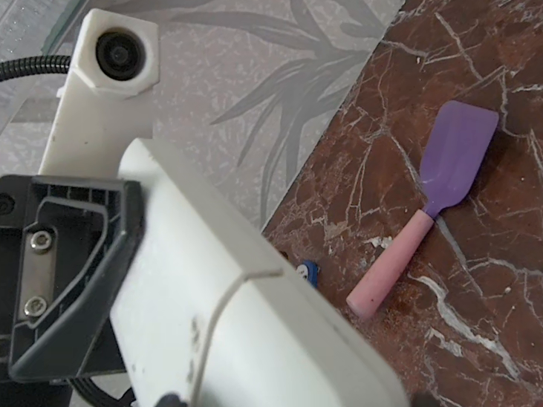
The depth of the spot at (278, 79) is 27.9 inches.
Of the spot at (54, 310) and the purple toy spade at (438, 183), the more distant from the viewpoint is the purple toy spade at (438, 183).
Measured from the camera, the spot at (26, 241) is 7.3 inches away.
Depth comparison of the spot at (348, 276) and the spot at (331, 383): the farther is the spot at (348, 276).
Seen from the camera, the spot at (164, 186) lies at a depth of 5.3 inches.
